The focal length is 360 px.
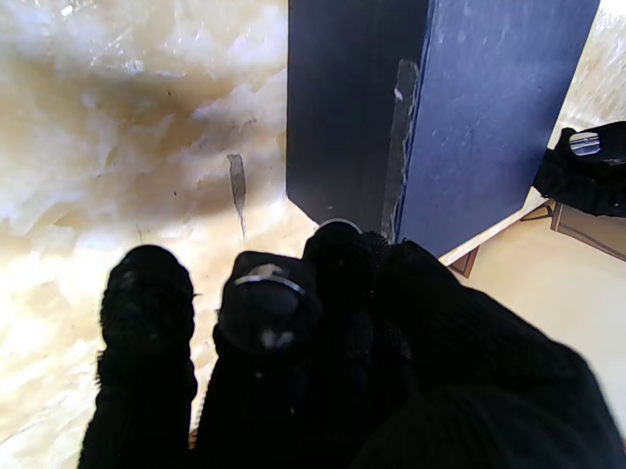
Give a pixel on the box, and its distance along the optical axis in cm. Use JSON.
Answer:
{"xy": [424, 118], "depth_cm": 13.2}

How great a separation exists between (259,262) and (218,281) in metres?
0.18

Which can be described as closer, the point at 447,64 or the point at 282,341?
the point at 282,341

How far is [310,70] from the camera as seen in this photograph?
6.73 inches

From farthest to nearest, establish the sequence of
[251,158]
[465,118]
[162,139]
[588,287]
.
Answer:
[588,287] > [251,158] > [162,139] > [465,118]

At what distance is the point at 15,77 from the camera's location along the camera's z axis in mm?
129

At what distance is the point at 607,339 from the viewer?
446 mm

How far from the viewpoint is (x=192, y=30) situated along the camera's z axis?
0.15m

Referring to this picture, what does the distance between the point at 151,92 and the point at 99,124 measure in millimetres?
25

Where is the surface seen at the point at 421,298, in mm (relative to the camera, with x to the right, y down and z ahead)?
(25, 15, 81)

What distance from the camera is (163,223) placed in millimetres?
200

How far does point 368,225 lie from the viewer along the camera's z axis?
0.570ft

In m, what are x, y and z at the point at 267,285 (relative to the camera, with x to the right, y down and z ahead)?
(-0.010, 0.011, 0.080)

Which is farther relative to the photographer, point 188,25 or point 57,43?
point 188,25

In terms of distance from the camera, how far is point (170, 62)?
15.5 cm

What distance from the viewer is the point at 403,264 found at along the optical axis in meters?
0.09

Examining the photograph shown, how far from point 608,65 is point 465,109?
1.579 feet

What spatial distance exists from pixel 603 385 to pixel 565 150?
1.144 feet
